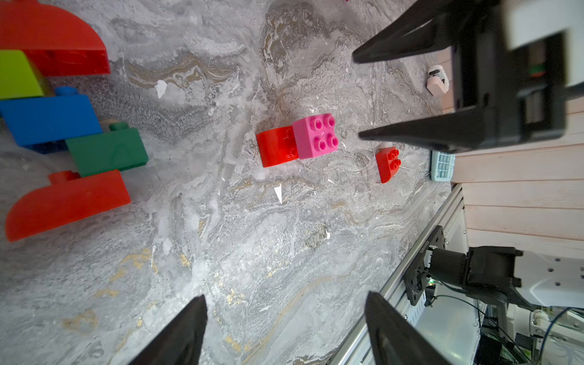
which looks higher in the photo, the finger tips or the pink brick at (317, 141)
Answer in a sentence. In the photo, the pink brick at (317, 141) appears higher than the finger tips.
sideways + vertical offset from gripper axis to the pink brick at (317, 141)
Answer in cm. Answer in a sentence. The sideways and vertical offset from the gripper's axis to the pink brick at (317, 141) is 2.5 cm right and 4.3 cm up.
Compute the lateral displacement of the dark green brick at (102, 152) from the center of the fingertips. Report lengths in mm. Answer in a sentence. Relative to the jaws, the side-to-side position of the dark green brick at (102, 152) is 99 mm left.
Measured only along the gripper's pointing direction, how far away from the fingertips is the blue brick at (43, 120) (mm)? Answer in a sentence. Only counting the approach direction, the blue brick at (43, 120) is forward of the fingertip plane by 38 mm.
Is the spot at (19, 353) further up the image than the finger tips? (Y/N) N.
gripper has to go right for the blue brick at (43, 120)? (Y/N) N
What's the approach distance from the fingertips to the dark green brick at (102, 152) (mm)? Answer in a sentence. The fingertips would draw level with the dark green brick at (102, 152) after a forward move of 44 mm.
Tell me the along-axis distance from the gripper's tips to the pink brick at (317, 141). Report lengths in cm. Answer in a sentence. Ignoring sideways offset, the pink brick at (317, 141) is ahead of the fingertips along the tool axis by 10.1 cm.
